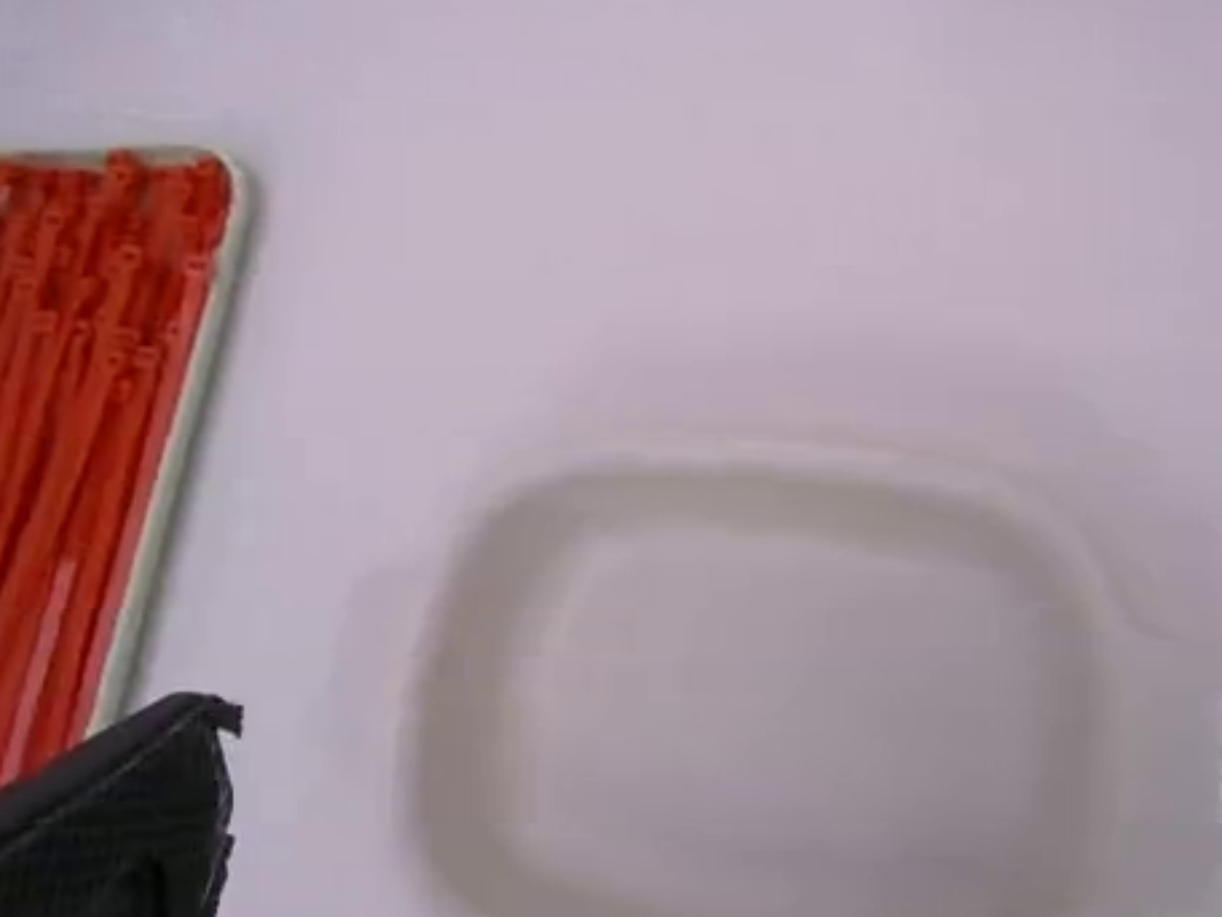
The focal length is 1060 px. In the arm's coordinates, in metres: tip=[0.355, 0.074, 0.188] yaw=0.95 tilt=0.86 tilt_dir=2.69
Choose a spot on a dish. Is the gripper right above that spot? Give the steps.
Dish: at (781, 701)
Where the gripper would land: (891, 779)
Gap right in the picture ≈ -0.031 m
Gap up in the picture ≈ 0.022 m
Picture right, in the arm's axes = (cos(yaw), sin(yaw)) = (cos(0.95), sin(0.95)) = (0.582, 0.813)
Picture up, in the arm's axes = (-sin(yaw), cos(yaw)) = (-0.813, 0.582)
Move = gap right × picture right + gap up × picture up = -0.031 × (0.582, 0.813) + 0.022 × (-0.813, 0.582) = (-0.036, -0.012) m
Goal = tip + move = (0.355, 0.074) + (-0.036, -0.012) = (0.319, 0.062) m
Distance to move = √((-0.036)² + (-0.012)²) = 0.038 m
Lined up (within 0.02 m)? 0.038 ≥ 0.02, so no
